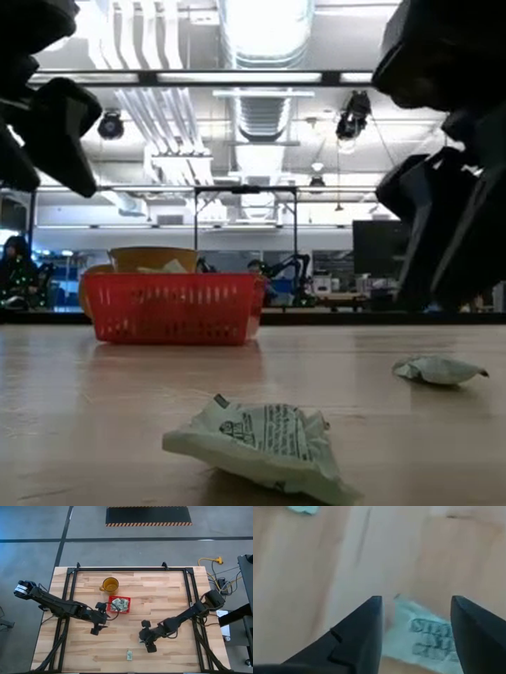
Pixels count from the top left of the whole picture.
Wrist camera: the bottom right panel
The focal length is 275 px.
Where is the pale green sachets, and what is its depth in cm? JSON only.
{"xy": [425, 641], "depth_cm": 12.6}
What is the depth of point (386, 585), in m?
0.144
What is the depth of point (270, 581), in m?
0.149
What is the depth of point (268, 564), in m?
0.152
